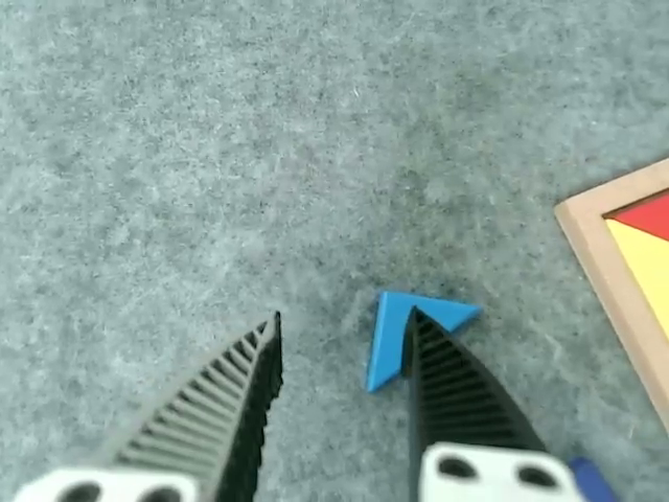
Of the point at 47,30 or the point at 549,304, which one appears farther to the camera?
the point at 47,30

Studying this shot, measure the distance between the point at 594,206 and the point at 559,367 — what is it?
5.8cm

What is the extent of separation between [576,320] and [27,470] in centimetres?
19.8

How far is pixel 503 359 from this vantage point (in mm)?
164

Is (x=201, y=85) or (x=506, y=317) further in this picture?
(x=201, y=85)

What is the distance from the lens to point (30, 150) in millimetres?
188

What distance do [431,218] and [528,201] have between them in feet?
0.12

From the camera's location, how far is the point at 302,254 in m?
0.17

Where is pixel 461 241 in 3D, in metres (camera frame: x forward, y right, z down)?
(0.173, 0.048, -0.004)

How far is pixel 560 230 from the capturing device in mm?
173

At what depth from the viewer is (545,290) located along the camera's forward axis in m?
0.17

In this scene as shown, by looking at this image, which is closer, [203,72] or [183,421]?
[183,421]

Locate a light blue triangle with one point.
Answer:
(396, 335)

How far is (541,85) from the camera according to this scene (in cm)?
18.5

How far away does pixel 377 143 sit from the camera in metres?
0.18

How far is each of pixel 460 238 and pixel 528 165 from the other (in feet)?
0.13

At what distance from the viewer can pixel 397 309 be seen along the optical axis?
0.16m

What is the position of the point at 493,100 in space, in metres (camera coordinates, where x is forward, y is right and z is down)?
(0.184, 0.063, -0.059)
